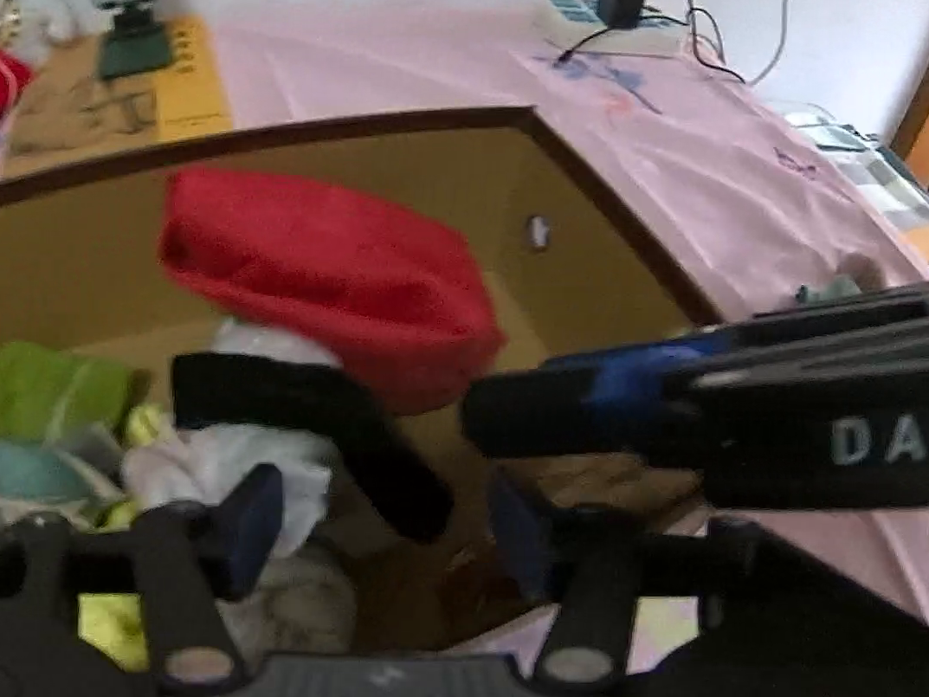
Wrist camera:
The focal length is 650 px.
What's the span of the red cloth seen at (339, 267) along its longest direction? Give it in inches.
5.6 inches
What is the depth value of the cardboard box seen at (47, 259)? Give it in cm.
26.6 centimeters
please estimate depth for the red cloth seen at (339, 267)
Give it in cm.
23.6 centimeters
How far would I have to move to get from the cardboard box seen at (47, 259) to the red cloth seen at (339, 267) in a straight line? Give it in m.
0.142 meters
